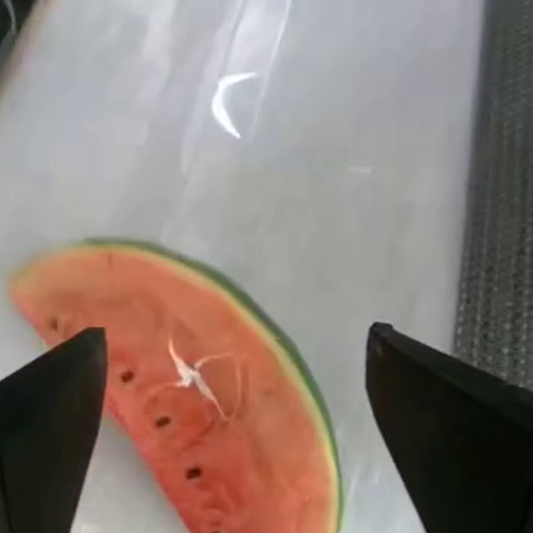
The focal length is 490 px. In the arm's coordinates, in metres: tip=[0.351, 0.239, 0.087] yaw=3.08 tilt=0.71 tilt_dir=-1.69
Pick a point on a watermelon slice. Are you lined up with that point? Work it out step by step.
Watermelon slice: pixel (190, 385)
Going straight down, the gripper lands at: (221, 388)
Offset right in the image ~ -0.010 m
Offset up in the image ~ 0.000 m
Image right, in the arm's axes = (cos(yaw), sin(yaw)) = (cos(3.08), sin(3.08)) = (-0.998, 0.062)
Image up, in the arm's axes = (-sin(yaw), cos(yaw)) = (-0.062, -0.998)
Move = offset right * image right + offset up * image up = -0.010 * (-0.998, 0.062) + 0.000 * (-0.062, -0.998) = (0.010, -0.001) m
Goal = tip + move = (0.351, 0.239) + (0.010, -0.001) = (0.361, 0.238) m
Distance to move = sqrt(0.010**2 + (-0.001)**2) = 0.010 m
Lined up (within 0.02 m)? 0.010 < 0.02, so yes
